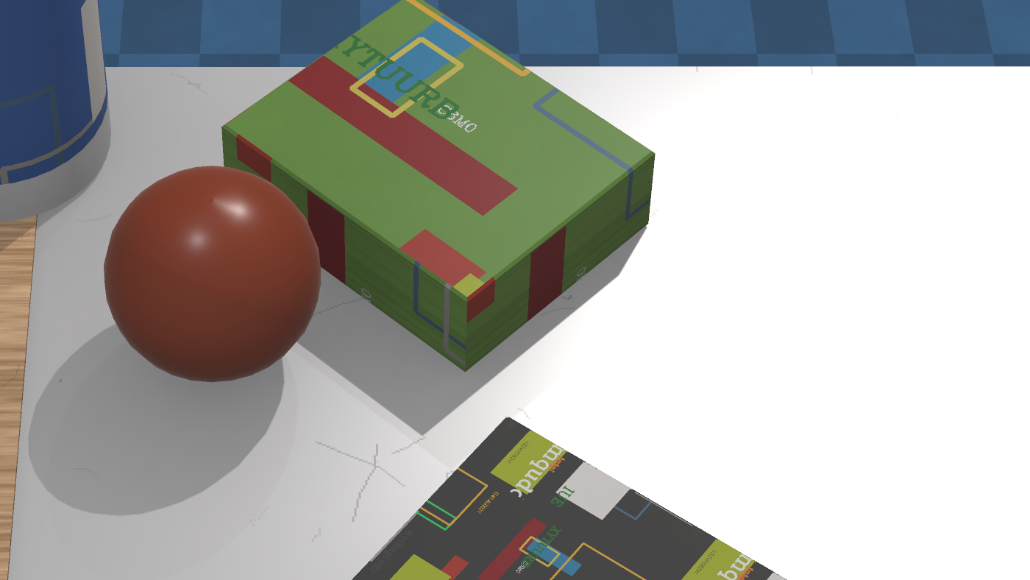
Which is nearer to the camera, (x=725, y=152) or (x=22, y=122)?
(x=22, y=122)

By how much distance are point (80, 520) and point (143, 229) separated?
0.08 meters

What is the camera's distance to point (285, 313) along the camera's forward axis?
0.76 metres

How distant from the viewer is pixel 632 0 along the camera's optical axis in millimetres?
1999

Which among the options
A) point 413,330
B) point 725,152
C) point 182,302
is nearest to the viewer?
point 182,302

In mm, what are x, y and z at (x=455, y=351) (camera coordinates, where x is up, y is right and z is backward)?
(-16, -16, -789)

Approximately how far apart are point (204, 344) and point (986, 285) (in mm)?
221

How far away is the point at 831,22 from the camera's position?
1.99 metres

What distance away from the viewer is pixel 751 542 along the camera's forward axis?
0.76 meters

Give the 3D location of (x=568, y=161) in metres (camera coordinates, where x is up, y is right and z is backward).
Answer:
(0.035, 0.015, -0.804)

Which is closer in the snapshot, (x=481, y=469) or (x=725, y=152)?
(x=481, y=469)

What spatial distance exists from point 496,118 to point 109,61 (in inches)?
45.85

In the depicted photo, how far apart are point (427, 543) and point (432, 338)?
73 millimetres

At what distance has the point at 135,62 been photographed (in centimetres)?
194.4

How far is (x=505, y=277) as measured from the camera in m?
0.78

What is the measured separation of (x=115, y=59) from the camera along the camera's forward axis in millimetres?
1945

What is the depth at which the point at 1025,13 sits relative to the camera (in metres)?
2.00

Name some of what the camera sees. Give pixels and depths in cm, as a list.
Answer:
- ball (212, 274): 74.6 cm
